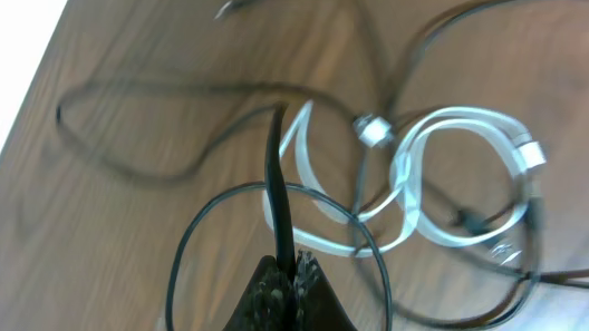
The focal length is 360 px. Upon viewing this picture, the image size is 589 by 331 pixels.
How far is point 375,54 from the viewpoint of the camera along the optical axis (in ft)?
1.031

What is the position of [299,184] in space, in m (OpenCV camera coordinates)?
(0.004, 0.017, 0.323)

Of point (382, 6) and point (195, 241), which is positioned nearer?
point (382, 6)

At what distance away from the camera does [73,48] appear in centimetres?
42.2

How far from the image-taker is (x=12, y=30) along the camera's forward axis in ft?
1.269

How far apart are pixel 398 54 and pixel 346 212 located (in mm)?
141

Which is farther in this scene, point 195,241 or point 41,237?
point 41,237

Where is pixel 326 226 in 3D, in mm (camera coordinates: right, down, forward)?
(27, 52, 312)

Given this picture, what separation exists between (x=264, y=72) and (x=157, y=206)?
0.568ft

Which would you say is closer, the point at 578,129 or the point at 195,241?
the point at 578,129

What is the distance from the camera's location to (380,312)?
11.55 inches

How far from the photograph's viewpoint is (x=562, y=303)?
259mm

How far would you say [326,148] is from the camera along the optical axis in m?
0.319

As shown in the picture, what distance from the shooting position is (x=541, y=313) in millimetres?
263

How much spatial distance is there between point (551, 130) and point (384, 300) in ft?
0.587

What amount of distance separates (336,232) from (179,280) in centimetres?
16.3

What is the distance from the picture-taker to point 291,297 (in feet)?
0.240
